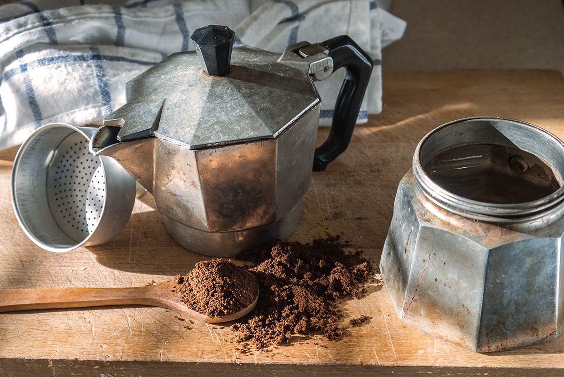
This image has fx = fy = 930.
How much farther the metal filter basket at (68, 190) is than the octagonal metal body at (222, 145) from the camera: 2.8 in.
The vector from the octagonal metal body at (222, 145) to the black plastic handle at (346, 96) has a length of 4.4 in.
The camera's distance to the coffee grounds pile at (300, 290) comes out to 18.4 in.
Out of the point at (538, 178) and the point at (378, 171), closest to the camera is the point at (538, 178).
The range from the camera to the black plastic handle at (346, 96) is 20.7 in.
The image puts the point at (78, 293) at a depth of 18.4 in.
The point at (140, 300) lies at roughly 18.5 in from the camera.
